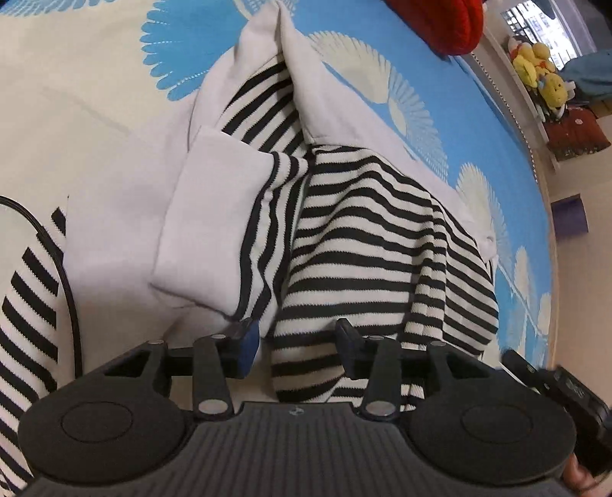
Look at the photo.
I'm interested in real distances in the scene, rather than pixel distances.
distance from the spot at 189,150 to the spot at 490,152 is roughly 676mm
Looking at the spot at 393,399 and the spot at 59,303, what sits nearer the lens is the spot at 393,399.
The z-distance from the camera to the spot at 373,38 is 344mm.
Of the spot at 189,150 and the spot at 313,220, the shallower in depth is the spot at 189,150.
